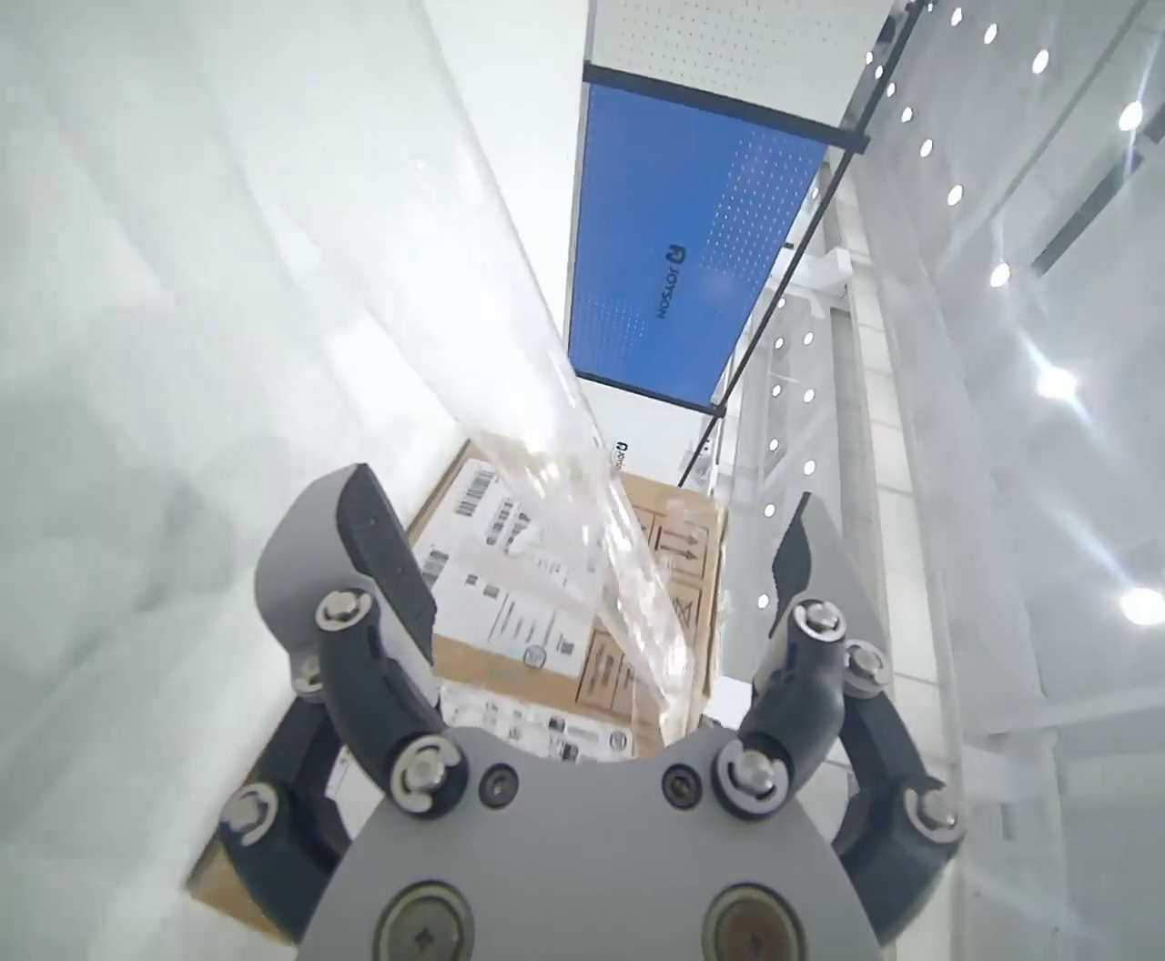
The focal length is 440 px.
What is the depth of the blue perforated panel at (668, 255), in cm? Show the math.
True size ≈ 140.3 cm
Endpoints: (630, 390), (709, 112)
Apparent size = √((709 − 630)² + (390 − 112)²) = 289 px
Depth = focal length × true size / apparent size = 440 × 140.3 / 289 = 213.6 cm
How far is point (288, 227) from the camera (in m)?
0.107
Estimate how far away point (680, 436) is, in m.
2.886
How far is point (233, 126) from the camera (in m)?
0.084
